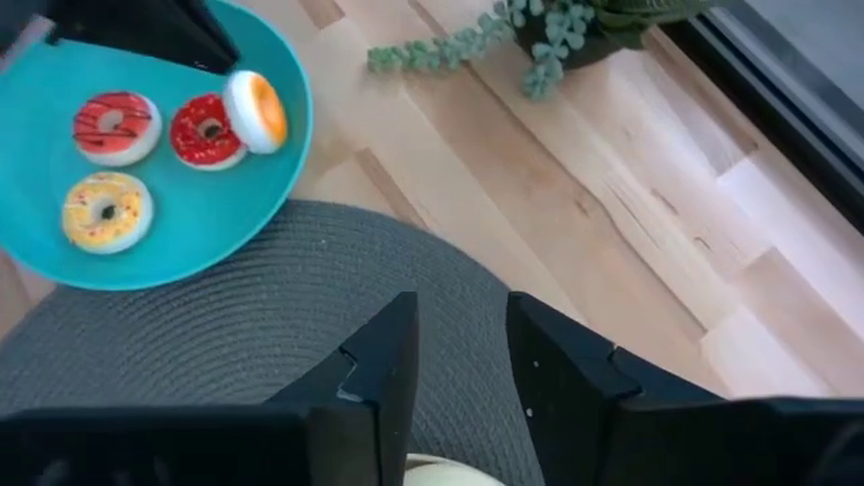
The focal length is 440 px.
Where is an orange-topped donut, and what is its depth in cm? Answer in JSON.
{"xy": [258, 108], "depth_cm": 25.0}
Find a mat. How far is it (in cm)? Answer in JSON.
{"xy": [272, 324], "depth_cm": 25.6}
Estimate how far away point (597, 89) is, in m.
0.306
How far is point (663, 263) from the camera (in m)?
0.275
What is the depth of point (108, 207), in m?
0.256
